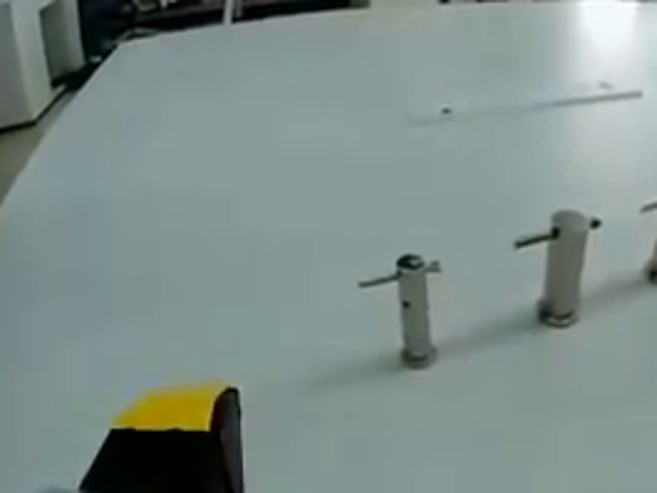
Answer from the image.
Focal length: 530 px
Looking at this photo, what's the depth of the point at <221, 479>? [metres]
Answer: 0.087 metres
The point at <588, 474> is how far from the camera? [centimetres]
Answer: 19.4 centimetres
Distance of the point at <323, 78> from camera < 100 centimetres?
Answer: yep
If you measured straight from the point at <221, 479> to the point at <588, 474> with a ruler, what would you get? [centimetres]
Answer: 17.6 centimetres
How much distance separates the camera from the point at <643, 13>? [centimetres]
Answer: 97.1 centimetres
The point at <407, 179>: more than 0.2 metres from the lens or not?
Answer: yep
